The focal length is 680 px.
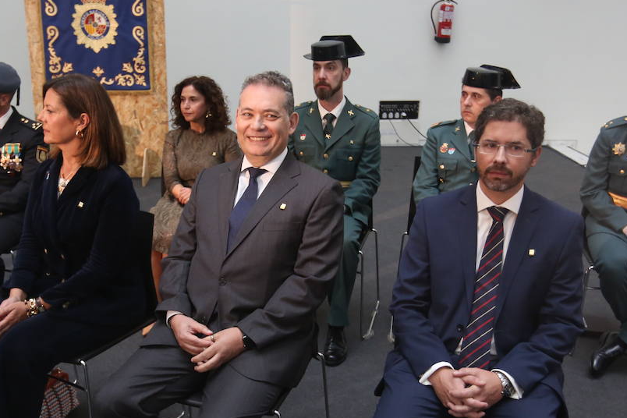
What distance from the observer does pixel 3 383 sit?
6.82 ft

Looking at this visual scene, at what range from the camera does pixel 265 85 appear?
217cm

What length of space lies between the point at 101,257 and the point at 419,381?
116cm

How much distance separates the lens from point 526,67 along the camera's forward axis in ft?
27.8

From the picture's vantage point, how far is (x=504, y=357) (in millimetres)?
1975

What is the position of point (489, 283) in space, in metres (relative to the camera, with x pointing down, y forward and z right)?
(0.22, 2.01, 0.51)

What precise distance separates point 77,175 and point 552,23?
7274mm

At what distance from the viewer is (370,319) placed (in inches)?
145

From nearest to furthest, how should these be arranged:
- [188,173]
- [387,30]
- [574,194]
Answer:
[188,173] < [574,194] < [387,30]

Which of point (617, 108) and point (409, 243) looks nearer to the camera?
point (409, 243)

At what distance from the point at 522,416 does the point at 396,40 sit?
6.91 meters

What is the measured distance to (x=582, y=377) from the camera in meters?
3.12

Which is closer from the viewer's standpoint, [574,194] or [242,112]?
[242,112]

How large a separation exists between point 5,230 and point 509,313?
97.5 inches

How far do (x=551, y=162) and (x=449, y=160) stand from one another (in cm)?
482

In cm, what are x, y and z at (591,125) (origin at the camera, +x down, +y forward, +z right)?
(-100, 865, 338)

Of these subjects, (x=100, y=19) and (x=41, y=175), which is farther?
(x=100, y=19)

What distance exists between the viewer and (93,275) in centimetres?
232

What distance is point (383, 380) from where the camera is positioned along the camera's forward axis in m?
2.04

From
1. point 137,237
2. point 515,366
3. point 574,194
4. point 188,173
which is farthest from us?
point 574,194

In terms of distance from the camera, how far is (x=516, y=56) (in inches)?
332

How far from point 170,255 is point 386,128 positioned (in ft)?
21.6

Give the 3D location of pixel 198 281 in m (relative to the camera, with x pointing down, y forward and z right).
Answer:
(0.24, 2.18, -0.38)
